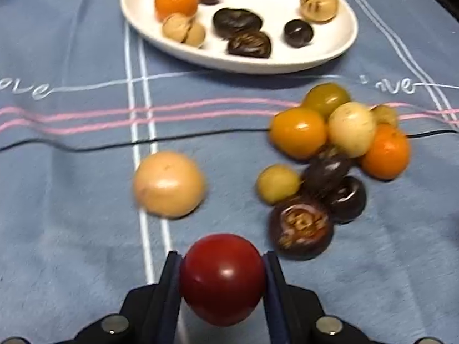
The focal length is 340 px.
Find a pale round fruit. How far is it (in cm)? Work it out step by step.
Pixel: (168, 185)
Edges: (133, 177), (205, 193)
Span in pixels = √((205 − 133)² + (193 − 177)²) = 74 px
Real span ≈ 4.6 cm
Depth = focal length × real span / span in pixels = 340 × 4.6 / 74 = 21.1 cm
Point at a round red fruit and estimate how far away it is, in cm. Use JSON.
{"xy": [222, 286], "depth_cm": 10.4}
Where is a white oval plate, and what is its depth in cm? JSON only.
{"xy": [342, 44], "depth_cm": 31.1}
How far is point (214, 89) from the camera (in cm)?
28.8
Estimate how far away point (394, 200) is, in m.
0.242
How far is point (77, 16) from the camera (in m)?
0.329
